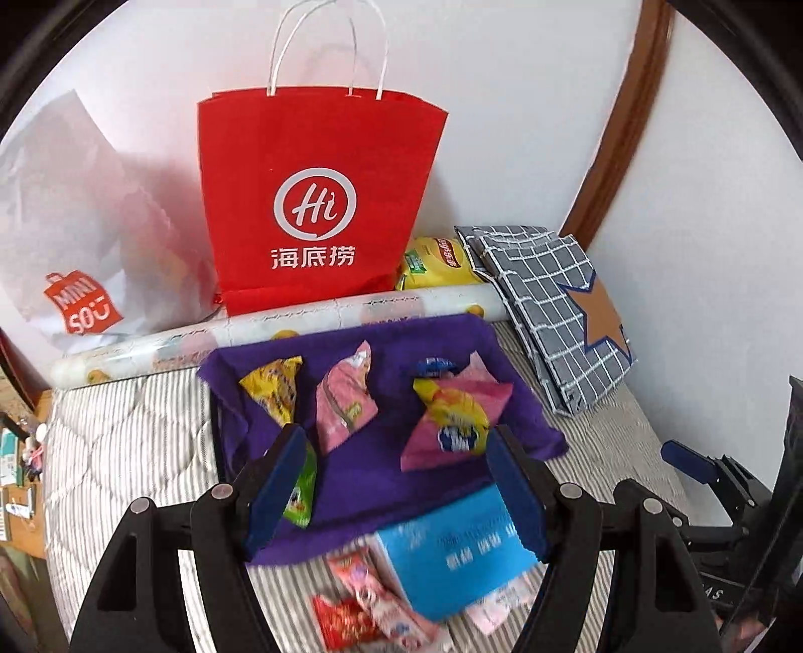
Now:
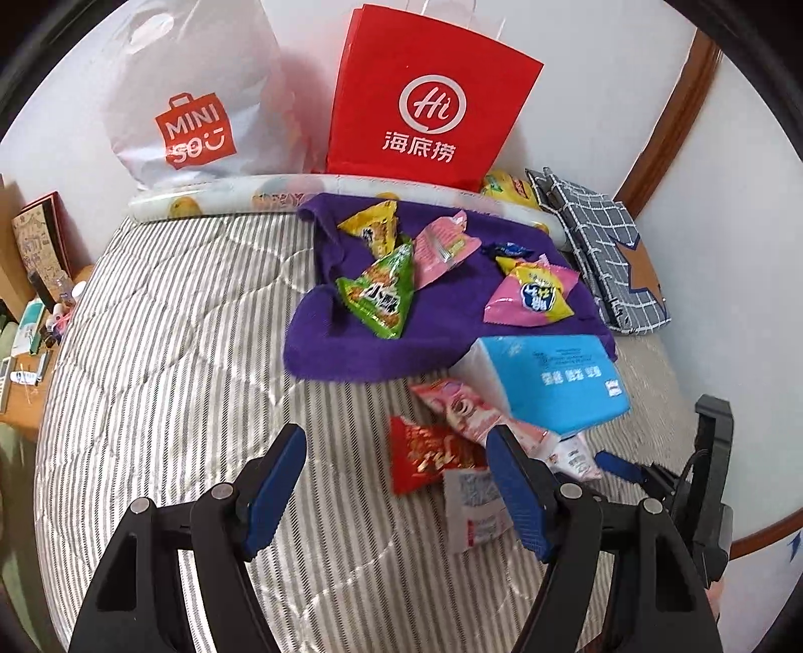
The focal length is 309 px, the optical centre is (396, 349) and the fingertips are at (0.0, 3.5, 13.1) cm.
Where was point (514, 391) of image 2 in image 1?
[412, 585]
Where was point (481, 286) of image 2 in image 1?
[399, 419]
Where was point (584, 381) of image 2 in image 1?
[501, 544]
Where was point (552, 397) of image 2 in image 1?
[457, 578]
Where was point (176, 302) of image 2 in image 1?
[118, 489]
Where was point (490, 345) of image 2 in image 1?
[388, 542]
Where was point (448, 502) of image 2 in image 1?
out of view
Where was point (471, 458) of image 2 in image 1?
[380, 634]
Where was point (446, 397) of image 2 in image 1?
[355, 582]
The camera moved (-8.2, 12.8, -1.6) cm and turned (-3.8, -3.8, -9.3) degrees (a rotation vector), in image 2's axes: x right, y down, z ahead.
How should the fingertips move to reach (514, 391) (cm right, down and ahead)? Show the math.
Match in image 1: (412, 585)
Lens distortion: too large to triangulate
Depth by eye ≈ 19.8 cm
Right of the camera ≈ 8.0 cm
Down from the camera ≈ 2.8 cm
Offset = (right, down, depth) − fingertips = (8.0, 2.8, 19.8) − (0.0, 3.5, 13.1) = (8.0, -0.7, 6.7) cm
Between the fingers? no
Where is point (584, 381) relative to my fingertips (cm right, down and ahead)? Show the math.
Match in image 1: (501, 544)
Lens distortion: too large to triangulate
Depth by eye ≈ 22.0 cm
Right of the camera ≈ 15.6 cm
Down from the camera ≈ 2.7 cm
Offset = (right, down, depth) − fingertips = (15.6, 2.7, 22.0) − (0.0, 3.5, 13.1) = (15.6, -0.8, 8.9) cm
Between the fingers? no
